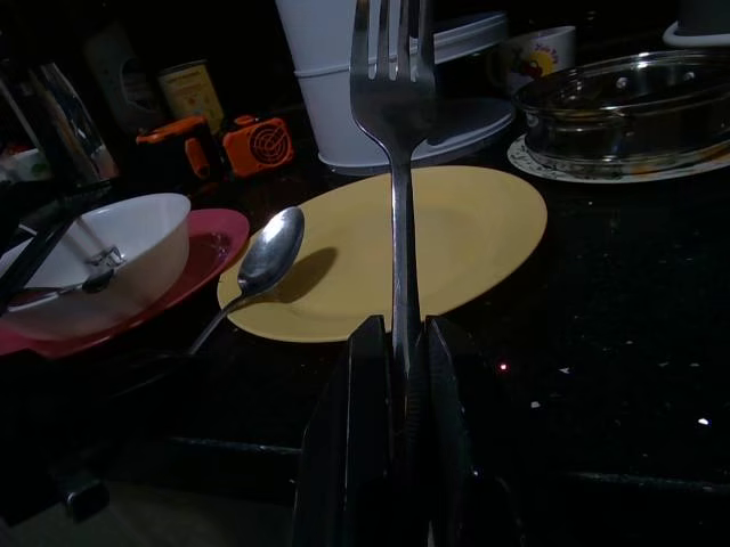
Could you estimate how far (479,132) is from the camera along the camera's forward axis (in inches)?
18.64

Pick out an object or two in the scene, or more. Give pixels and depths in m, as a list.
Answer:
- fork (395,80): 0.148 m

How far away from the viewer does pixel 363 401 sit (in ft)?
0.240

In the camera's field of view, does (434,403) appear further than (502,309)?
No

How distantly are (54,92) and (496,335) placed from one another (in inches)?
22.94

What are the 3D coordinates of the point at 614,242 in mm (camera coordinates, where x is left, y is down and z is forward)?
(-144, -12, 267)

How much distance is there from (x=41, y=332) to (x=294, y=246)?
0.518ft

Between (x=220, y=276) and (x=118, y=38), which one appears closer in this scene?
(x=220, y=276)

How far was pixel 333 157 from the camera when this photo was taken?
0.519 metres

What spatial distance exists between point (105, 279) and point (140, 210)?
14.0cm

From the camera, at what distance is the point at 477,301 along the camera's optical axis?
0.245 meters

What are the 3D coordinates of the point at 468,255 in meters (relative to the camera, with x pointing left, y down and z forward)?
(-0.062, -0.005, 0.280)

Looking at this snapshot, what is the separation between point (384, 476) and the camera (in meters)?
0.062

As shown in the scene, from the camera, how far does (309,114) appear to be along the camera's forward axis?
52.6 centimetres

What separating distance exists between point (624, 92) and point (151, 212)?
0.436 metres

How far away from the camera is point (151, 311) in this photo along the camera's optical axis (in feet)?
0.966

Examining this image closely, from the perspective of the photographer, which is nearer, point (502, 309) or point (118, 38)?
point (502, 309)

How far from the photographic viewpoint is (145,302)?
296mm
